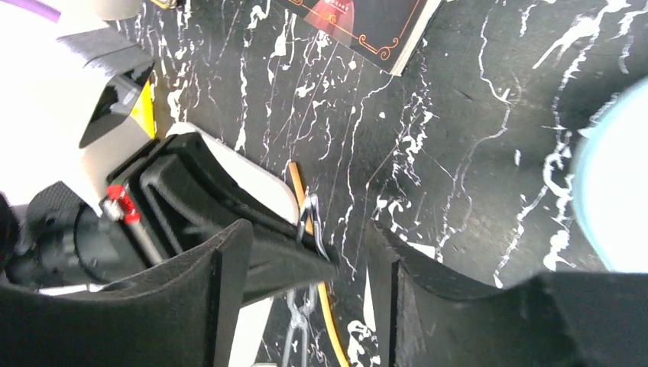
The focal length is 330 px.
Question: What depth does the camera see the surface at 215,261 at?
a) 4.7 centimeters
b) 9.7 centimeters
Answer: b

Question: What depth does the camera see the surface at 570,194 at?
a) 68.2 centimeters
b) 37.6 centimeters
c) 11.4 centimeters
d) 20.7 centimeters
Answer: d

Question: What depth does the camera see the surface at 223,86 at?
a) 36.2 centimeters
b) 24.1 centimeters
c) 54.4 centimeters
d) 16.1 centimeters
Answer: a

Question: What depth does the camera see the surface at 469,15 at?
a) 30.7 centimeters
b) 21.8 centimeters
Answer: b

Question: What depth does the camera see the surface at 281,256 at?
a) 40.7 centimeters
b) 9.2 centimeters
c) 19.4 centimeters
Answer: c

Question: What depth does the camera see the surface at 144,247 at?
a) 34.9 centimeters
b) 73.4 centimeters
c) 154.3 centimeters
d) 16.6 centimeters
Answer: d

